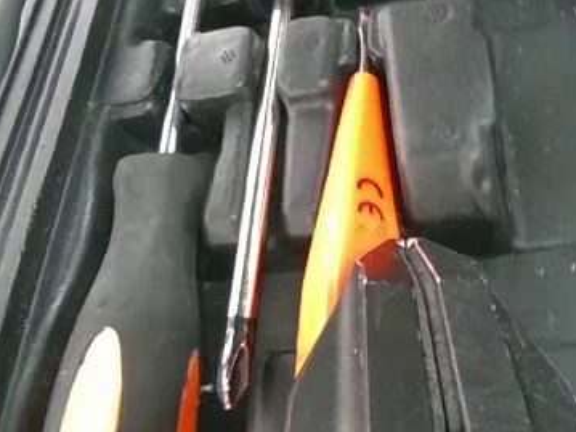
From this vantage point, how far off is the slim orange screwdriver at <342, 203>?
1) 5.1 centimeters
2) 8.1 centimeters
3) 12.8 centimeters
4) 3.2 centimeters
3
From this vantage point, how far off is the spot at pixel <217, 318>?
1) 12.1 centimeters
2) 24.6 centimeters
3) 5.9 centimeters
1
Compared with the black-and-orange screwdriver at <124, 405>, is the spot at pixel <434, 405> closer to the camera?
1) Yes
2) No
1
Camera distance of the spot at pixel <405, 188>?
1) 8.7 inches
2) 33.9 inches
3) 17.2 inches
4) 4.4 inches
4
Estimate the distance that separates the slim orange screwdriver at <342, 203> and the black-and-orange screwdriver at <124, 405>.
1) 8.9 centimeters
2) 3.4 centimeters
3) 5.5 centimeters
3
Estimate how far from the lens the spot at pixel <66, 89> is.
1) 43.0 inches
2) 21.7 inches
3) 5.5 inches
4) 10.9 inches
3
